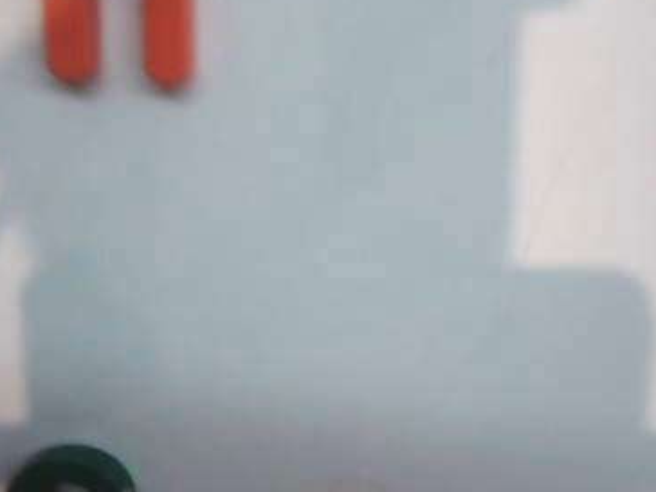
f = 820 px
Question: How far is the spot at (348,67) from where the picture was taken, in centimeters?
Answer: 13.0

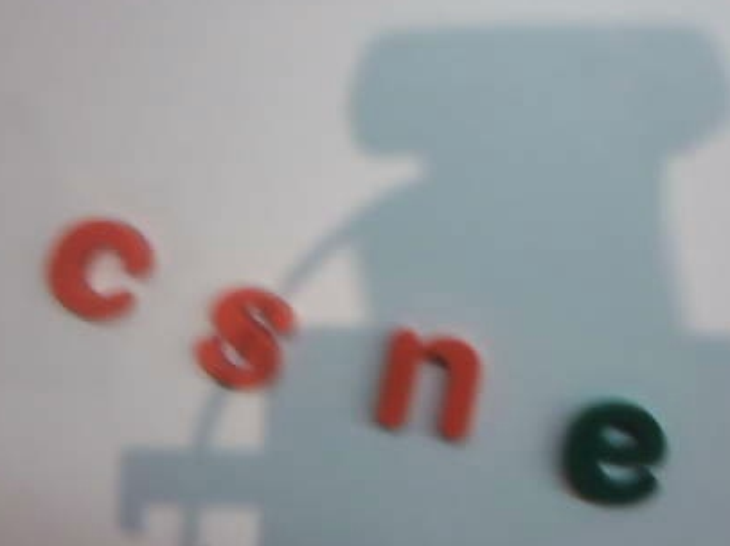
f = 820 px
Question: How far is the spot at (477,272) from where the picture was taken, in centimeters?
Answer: 18.9

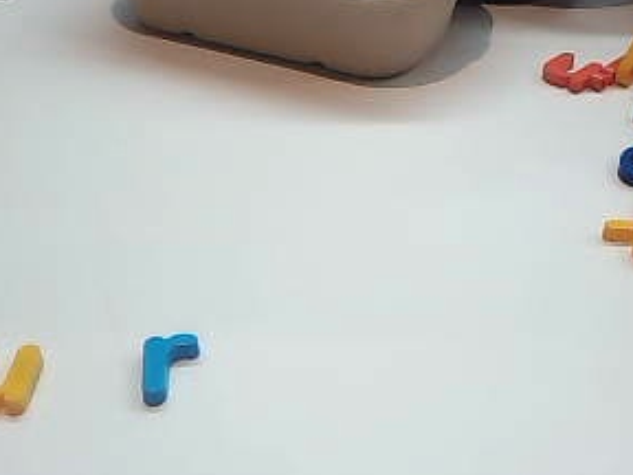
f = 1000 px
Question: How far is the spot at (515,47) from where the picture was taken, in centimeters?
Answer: 47.9

